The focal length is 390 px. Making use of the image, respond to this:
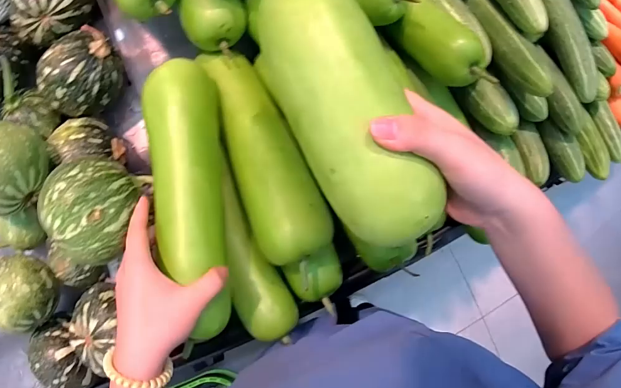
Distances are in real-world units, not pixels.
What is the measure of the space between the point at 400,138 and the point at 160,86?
236mm

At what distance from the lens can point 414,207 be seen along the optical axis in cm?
22.2

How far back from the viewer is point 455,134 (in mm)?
209

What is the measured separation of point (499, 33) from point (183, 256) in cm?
41.3

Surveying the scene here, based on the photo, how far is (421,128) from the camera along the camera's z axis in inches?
8.13

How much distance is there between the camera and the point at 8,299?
1.014ft

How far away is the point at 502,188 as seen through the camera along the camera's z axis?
0.220 m

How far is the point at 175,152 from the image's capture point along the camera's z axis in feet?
1.080

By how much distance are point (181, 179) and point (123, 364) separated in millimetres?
166

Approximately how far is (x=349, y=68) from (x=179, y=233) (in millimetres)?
199

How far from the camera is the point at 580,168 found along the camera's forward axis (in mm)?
450

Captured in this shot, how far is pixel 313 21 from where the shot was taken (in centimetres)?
22.3

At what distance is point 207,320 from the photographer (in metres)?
0.311

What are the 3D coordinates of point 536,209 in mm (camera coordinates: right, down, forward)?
(155, 7, 232)

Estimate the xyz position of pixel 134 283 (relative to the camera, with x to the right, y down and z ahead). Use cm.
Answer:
(-13.9, 7.0, 27.9)

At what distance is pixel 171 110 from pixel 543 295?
357 mm

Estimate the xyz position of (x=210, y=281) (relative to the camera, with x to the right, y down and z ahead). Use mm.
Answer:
(-80, 70, 297)

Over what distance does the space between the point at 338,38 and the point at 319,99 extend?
0.040 meters
